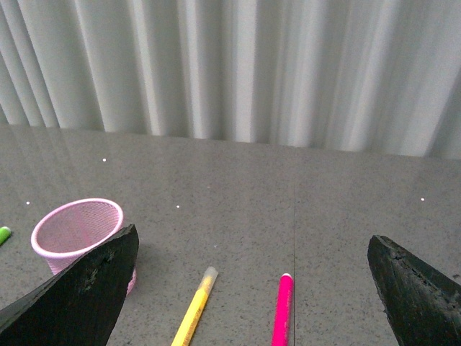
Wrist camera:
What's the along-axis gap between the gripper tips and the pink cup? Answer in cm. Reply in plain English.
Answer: The gripper's remaining advance to be level with the pink cup is 18.4cm.
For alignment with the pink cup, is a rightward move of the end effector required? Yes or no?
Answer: no
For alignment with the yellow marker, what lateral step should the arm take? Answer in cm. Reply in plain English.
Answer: Lining my fingers up with the yellow marker takes a sideways move of 5.1cm to the left.
